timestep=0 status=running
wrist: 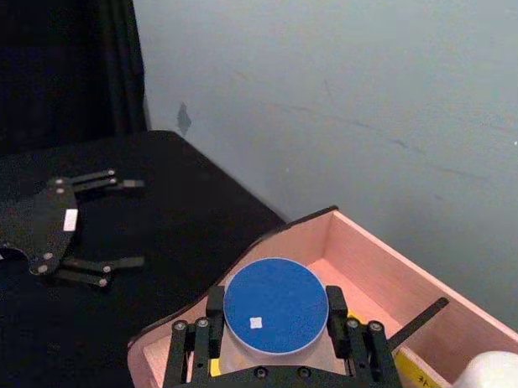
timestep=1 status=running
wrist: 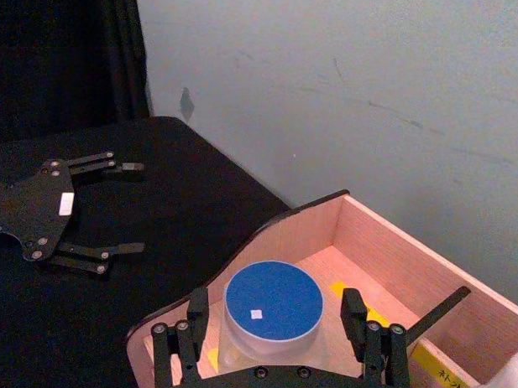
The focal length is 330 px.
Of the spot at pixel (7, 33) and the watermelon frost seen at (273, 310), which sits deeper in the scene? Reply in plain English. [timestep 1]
The spot at pixel (7, 33), it's more distant.
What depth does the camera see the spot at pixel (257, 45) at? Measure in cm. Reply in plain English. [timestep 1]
It's 44.8 centimeters away.
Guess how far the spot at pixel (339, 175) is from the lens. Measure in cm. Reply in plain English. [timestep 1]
I'd estimate 39.6 centimeters.
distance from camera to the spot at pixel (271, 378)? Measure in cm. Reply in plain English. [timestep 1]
It's 10.1 centimeters away.
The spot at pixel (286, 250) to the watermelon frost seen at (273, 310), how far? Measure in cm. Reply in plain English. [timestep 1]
My estimate is 10.1 centimeters.
